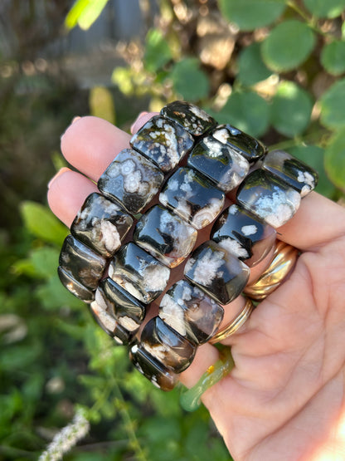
Estimate, in the real 3D scene, the distance from the black flower agate bangle at x=172, y=233 to the rectangular stone bead at x=191, y=312. Use inches. No need to be exact. Tell me briefly.
=> They're about 1 inch apart.
What's the z-distance of the rectangular stone bead at x=191, y=312 from the camera in inches? No need to be exact. Tell me briefly.
=> Depth: 7 inches.
Is the black agate bead at x=101, y=225 in excess of 3 inches from the lens? Answer yes or no.
=> Yes.
What is the distance between the camera and pixel x=187, y=329 in inches? No need to be exact. Tell me briefly.
=> Maybe 7 inches.
What's the range from the camera to the black flower agate bangle at x=172, y=233 in inches? No need to be exact. Tell me briefly.
=> Somewhere near 7 inches.
